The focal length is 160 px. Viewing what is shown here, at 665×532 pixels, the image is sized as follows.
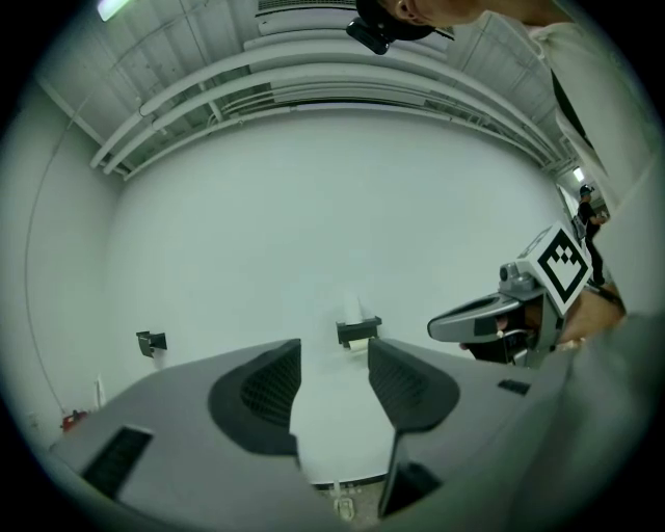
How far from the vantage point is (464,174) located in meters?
0.838

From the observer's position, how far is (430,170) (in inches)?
32.08

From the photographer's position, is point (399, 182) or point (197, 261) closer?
point (197, 261)

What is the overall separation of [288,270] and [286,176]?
0.514 metres

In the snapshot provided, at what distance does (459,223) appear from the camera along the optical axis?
741mm

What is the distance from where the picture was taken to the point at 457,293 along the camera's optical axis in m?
0.659

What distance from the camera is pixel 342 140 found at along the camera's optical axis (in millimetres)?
827

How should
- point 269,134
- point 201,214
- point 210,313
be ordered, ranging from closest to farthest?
point 210,313, point 201,214, point 269,134

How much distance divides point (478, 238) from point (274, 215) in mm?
1145

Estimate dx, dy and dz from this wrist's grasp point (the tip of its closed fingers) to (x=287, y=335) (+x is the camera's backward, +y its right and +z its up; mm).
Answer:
(-496, -198, -241)

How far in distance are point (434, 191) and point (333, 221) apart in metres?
0.646

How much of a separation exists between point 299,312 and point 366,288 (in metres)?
0.296

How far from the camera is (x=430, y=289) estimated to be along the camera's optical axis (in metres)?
0.660

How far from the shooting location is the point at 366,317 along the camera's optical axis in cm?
62.9

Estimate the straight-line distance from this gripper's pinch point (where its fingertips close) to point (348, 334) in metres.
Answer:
0.503

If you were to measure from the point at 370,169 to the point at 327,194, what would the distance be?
0.984ft

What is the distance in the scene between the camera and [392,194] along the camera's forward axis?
0.755 meters

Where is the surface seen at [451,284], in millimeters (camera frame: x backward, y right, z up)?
(-667, 587, -98)

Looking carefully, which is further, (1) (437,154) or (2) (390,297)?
(1) (437,154)

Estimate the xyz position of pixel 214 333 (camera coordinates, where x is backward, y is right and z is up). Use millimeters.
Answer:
(-587, -545, -316)

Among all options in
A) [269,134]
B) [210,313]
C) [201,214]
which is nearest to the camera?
[210,313]

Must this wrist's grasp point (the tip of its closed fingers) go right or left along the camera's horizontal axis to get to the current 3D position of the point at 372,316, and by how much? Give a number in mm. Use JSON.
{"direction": "right", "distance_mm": 158}

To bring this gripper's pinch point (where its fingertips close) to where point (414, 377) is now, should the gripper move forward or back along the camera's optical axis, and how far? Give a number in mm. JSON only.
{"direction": "back", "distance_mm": 46}

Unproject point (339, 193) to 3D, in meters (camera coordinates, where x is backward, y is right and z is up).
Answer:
(-0.741, 0.031, 0.354)

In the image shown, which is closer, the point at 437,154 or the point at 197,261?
the point at 197,261

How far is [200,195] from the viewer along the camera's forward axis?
28.46 inches

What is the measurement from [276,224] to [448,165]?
3.909ft
